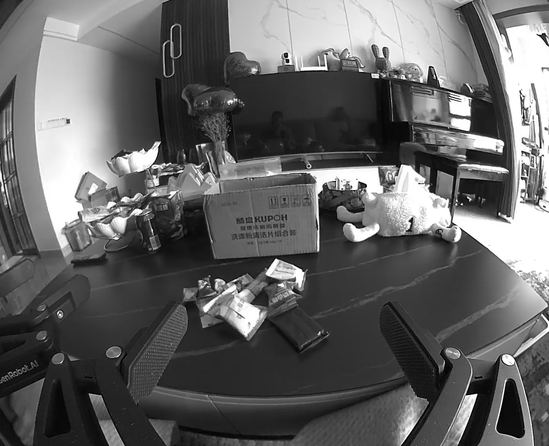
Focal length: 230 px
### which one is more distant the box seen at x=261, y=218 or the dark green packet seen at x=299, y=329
The box.

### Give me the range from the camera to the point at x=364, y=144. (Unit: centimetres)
180.2 cm.

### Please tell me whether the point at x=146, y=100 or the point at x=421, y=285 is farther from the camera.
The point at x=146, y=100.

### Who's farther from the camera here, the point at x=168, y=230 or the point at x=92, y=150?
The point at x=92, y=150.

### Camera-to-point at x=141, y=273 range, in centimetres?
48.5 cm.

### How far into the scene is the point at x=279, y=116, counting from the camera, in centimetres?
173.9 cm.

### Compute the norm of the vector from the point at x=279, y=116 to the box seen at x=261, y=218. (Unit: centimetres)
153.4 cm.

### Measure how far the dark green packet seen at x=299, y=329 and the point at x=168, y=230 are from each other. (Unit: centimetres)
49.5 cm.

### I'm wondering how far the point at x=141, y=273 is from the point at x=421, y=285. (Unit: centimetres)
60.2 cm.

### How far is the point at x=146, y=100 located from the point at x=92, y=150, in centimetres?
151.5 cm.

